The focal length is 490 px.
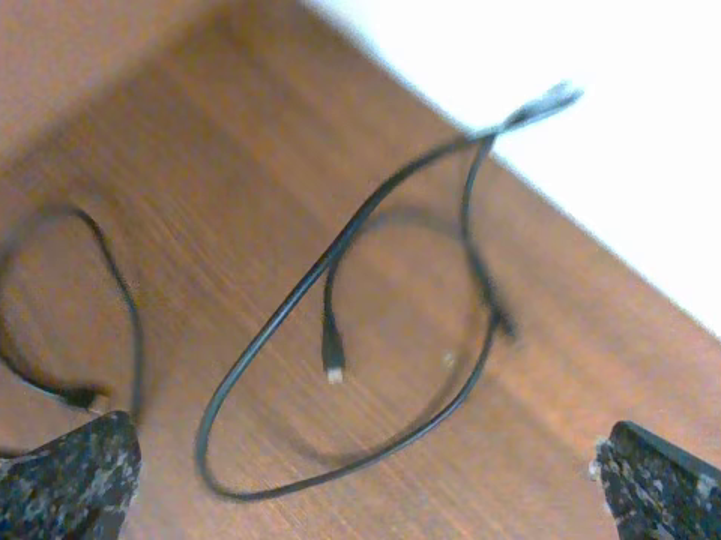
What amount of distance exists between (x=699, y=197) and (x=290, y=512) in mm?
343

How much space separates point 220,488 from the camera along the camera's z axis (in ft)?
1.139

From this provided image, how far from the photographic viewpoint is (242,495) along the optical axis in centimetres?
34.5

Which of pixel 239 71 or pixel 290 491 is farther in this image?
pixel 239 71

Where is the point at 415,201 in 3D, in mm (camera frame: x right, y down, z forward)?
(47, -58, 414)

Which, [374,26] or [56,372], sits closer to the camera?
[56,372]

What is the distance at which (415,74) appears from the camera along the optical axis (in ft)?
1.401

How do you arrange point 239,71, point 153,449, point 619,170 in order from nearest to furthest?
1. point 619,170
2. point 153,449
3. point 239,71

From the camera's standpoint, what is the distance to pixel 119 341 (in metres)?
0.382

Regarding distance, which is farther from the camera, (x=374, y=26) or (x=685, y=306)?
(x=374, y=26)

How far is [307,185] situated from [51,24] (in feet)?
0.757

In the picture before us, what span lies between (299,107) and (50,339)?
0.280 m

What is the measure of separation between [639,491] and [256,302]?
33.4 centimetres

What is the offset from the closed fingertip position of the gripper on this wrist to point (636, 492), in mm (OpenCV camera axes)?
(46, 6, -11)

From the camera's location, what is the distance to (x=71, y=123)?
1.458 feet

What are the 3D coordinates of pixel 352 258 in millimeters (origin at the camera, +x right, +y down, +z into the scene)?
(-6, -9, 400)

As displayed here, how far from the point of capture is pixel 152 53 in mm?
467

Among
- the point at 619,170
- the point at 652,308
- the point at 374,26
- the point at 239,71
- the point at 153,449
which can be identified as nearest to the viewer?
the point at 619,170

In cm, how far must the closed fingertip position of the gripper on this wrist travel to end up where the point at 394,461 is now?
27.7

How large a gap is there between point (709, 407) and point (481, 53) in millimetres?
317

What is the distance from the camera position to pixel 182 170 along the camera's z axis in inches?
16.85

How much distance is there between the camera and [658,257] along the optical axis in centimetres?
36.2

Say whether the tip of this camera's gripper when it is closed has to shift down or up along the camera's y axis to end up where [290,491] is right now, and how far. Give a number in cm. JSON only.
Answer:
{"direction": "down", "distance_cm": 12.3}

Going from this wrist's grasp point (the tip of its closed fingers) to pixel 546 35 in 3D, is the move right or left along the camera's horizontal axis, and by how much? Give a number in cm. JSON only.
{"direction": "right", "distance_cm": 11.3}

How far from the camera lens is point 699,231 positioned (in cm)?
31.6

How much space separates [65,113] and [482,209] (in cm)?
37.9

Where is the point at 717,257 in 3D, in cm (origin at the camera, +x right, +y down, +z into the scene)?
(24.3, -0.9, 32.0)
